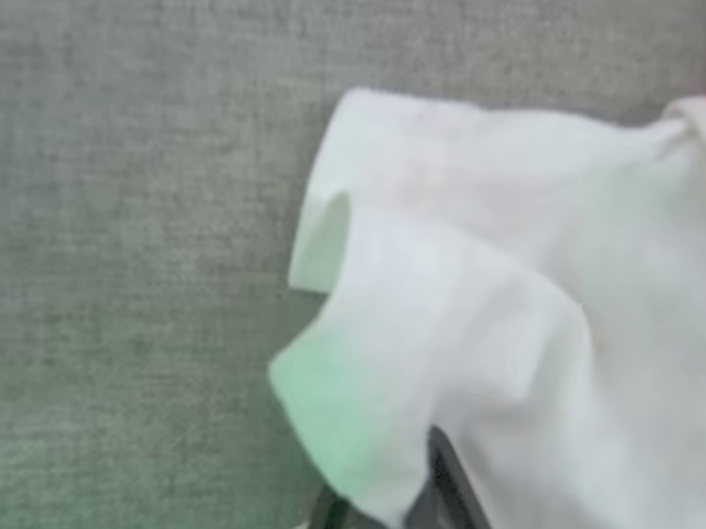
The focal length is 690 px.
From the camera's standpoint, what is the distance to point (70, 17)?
0.100 meters

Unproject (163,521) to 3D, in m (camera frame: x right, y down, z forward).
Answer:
(-0.025, 0.034, 0.088)

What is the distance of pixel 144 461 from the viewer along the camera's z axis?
89 mm

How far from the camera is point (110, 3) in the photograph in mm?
101

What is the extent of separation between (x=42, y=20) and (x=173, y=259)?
0.125 feet

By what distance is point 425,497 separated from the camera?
0.256 ft

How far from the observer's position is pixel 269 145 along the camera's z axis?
0.326 ft

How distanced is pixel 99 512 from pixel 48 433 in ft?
0.040

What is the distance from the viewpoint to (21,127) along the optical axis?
96mm

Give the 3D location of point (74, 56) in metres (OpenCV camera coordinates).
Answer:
(-0.038, -0.028, 0.099)

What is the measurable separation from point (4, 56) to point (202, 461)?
61 millimetres

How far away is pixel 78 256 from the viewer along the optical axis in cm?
9.3

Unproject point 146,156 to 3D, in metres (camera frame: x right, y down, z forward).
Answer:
(-0.028, -0.015, 0.097)

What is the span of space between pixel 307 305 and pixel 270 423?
0.017 m

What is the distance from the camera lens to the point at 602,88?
0.108 metres

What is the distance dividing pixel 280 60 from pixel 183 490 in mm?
62

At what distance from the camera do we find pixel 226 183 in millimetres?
98
